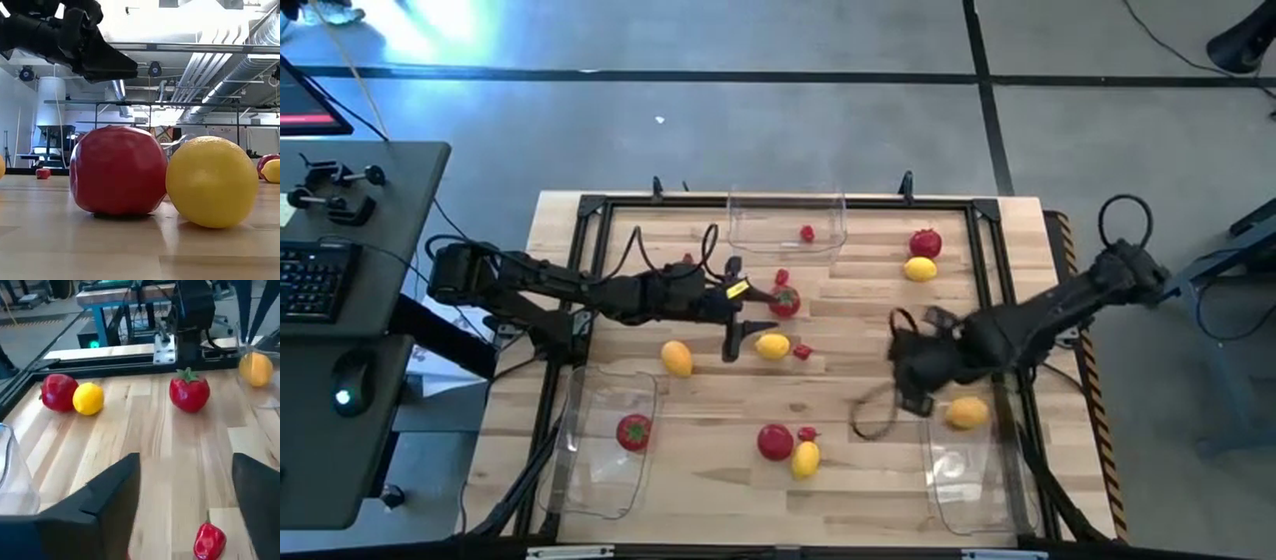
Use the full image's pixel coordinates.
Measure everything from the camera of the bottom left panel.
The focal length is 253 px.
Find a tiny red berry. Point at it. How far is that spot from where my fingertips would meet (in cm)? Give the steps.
Where the fingertips would meet: pixel (189, 466), depth: about 11.0 cm
Tiny red berry: pixel (209, 540), depth: about 23.7 cm
Forward = object depth - fingertip depth = 23.7 - 11.0 = 12.7 cm
Right of the fingertips: about 3.1 cm
Down from the fingertips: about 9.3 cm
Distance = sqrt(forward^2 + right^2 + down^2) = sqrt(12.7^2 + 3.1^2 + 9.3^2) = 16.0 cm
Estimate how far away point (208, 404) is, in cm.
45.2
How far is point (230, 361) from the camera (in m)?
0.546
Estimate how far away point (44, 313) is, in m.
4.347
